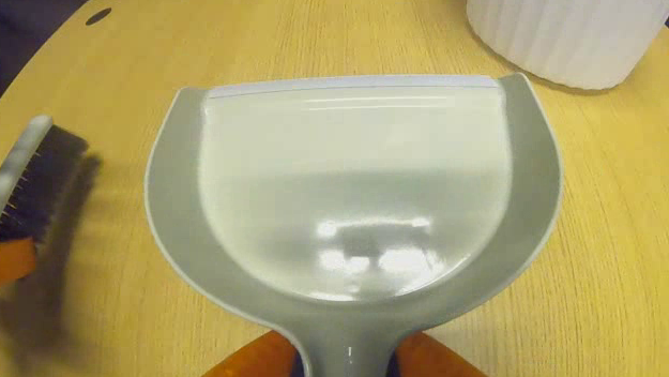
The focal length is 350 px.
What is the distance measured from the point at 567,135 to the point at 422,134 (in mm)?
124

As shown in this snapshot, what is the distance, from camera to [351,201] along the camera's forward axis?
6.68 inches

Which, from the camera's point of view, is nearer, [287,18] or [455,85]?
[455,85]

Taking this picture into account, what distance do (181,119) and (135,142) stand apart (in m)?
0.088

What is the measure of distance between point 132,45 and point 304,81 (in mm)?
281

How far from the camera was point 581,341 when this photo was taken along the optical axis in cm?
13.6

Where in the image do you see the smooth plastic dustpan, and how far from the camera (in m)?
(354, 189), 0.171 m

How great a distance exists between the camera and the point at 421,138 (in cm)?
17.3

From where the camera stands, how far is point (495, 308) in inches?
6.12

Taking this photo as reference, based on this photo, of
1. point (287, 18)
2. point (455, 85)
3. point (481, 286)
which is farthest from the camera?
point (287, 18)

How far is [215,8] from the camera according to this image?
0.316m

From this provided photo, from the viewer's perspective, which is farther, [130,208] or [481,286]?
[130,208]

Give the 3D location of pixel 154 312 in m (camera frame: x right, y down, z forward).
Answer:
(-0.105, 0.083, 0.169)

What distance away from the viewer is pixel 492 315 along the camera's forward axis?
15.4 centimetres

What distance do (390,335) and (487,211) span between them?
84 mm

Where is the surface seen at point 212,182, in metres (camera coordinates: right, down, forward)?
(-0.066, -0.003, 0.177)

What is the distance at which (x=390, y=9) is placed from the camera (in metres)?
0.283

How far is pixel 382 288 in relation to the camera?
0.495ft
